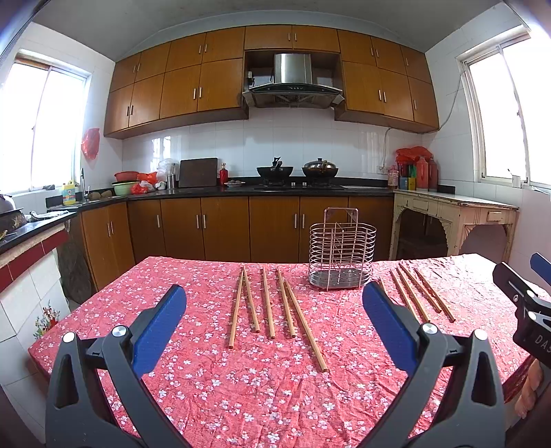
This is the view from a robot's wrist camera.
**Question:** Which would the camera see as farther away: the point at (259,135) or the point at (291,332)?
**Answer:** The point at (259,135)

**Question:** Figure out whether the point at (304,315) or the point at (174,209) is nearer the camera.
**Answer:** The point at (304,315)

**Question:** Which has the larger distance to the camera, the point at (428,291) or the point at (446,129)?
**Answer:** The point at (446,129)

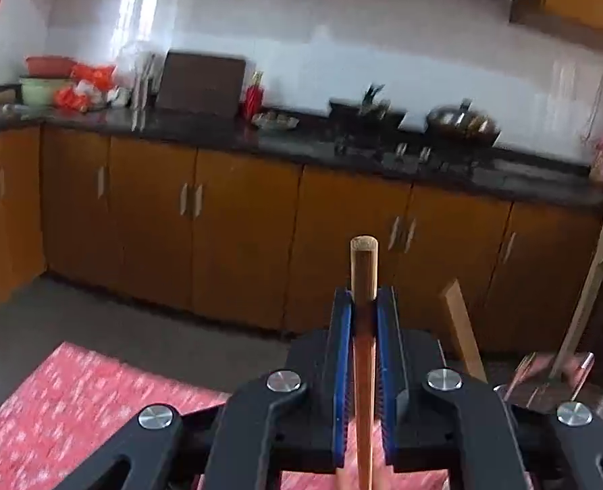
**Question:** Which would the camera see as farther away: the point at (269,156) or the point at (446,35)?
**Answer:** The point at (446,35)

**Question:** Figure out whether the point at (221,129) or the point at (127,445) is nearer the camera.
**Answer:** The point at (127,445)

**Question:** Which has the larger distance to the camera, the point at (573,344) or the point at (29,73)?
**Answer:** The point at (29,73)

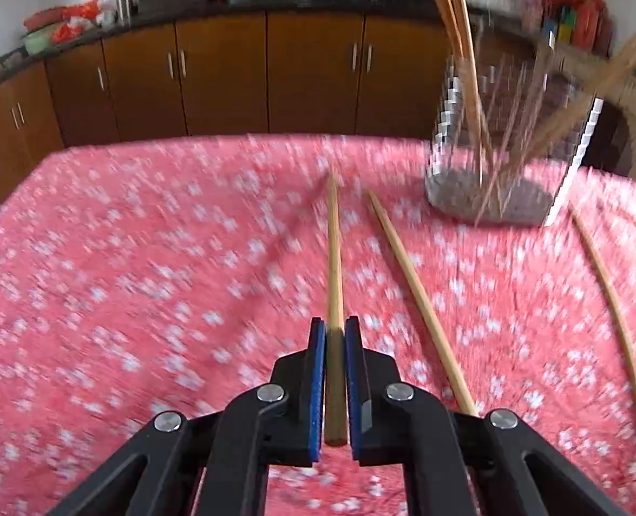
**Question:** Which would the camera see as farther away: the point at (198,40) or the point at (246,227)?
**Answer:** The point at (198,40)

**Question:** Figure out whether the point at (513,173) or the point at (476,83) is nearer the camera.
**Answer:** The point at (476,83)

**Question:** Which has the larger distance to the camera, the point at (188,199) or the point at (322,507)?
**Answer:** The point at (188,199)

